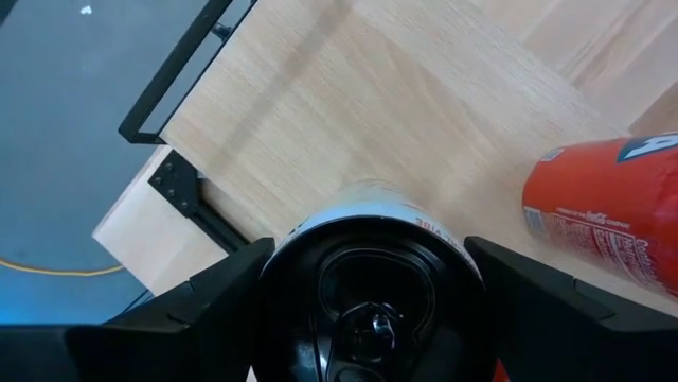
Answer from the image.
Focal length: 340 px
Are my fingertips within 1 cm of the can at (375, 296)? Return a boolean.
False
